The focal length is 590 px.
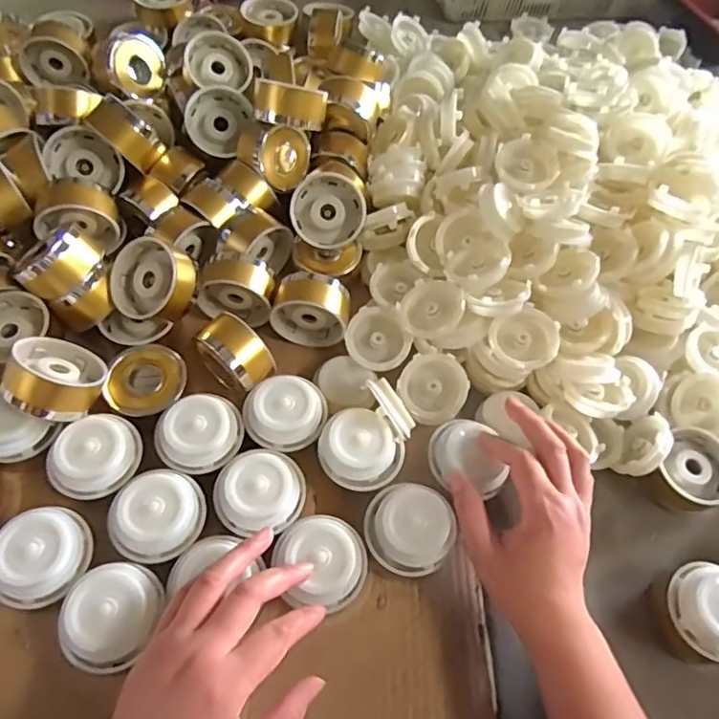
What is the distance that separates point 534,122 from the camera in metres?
0.581

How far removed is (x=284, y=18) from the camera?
0.697 meters

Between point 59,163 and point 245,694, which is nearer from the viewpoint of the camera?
point 245,694

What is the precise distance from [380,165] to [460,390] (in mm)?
234

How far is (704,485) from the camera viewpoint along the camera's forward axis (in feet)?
1.615

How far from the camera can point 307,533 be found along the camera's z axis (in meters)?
0.408

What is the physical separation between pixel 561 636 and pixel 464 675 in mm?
84

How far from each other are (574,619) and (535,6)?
814mm

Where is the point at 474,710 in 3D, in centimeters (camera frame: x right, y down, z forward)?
(8.0, 24.3, 40.5)

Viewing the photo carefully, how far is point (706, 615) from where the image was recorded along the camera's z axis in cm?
41.1

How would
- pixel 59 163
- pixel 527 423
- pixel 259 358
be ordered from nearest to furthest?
pixel 527 423 < pixel 259 358 < pixel 59 163

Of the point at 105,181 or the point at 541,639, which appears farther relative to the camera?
the point at 105,181

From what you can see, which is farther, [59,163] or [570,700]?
[59,163]

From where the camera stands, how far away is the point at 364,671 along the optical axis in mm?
415

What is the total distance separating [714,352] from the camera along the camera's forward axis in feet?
1.753

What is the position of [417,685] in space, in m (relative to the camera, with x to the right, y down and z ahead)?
(0.041, 0.229, 0.412)

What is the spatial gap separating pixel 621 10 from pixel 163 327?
2.629 ft

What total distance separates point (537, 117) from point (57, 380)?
49.4cm

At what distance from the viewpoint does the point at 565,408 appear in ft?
1.654

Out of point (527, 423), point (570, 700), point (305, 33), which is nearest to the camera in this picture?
point (570, 700)

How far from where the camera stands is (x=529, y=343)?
0.502m

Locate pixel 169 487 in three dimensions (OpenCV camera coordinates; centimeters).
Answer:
(-13.2, 8.9, 41.0)

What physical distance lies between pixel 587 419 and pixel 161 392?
35.8cm
